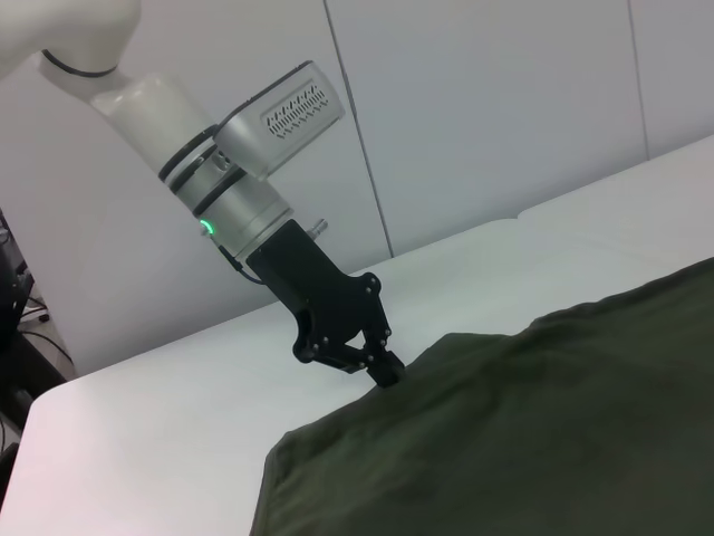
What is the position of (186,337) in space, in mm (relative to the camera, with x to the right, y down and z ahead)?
(-206, 78, 790)

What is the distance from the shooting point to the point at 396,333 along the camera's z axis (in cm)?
64.3

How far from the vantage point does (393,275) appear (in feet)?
2.593

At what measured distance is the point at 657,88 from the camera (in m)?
0.911

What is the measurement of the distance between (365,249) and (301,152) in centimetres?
14.7

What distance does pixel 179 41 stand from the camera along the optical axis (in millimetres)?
731

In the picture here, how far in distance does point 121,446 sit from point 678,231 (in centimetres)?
56.5

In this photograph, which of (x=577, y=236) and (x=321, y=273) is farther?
(x=577, y=236)

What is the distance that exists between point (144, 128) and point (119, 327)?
1.253 ft

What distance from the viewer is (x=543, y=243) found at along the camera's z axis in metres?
0.750

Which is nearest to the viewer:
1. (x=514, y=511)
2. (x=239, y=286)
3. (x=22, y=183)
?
(x=514, y=511)

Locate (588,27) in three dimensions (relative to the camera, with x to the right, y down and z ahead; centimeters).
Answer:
(28.3, -30.6, 85.8)

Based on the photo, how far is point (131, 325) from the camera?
801 mm

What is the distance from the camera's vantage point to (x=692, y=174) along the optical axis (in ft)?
2.701

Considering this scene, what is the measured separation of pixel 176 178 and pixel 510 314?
31.5cm

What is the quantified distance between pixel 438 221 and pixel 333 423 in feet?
1.418

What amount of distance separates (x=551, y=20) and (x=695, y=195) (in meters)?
0.277

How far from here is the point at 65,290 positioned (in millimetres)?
771

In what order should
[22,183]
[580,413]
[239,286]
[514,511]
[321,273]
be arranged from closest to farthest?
[514,511] < [580,413] < [321,273] < [22,183] < [239,286]

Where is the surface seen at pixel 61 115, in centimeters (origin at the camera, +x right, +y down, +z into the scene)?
(-31.8, -16.4, 72.0)

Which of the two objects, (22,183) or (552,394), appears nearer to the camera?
(552,394)

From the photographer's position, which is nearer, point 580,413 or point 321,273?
point 580,413

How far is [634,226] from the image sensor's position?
72.7 centimetres
